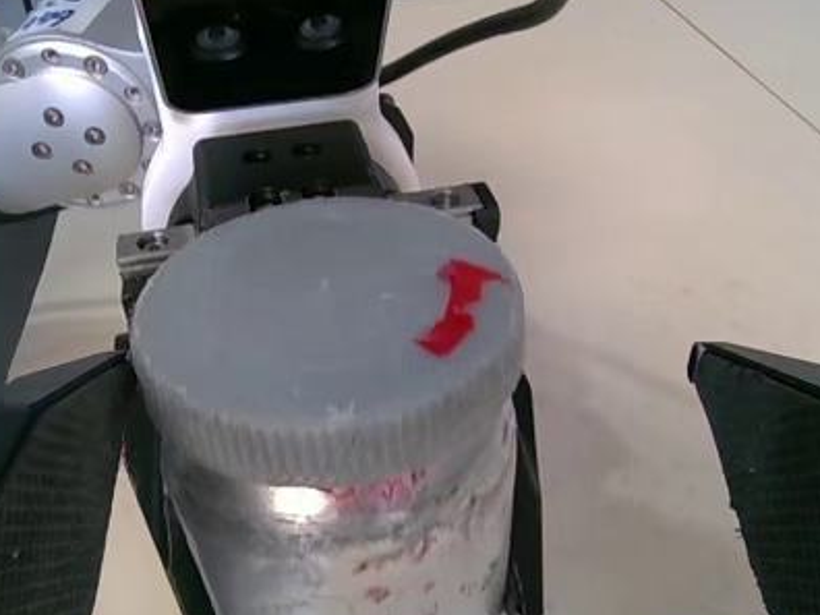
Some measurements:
Input: If the arm swaps the places of the red strip and the lid, which way does the lid travel in the image, right or left?
Output: right
Input: Horizontally speaking, is the red strip between the lid and the left edge of the image?
Output: no
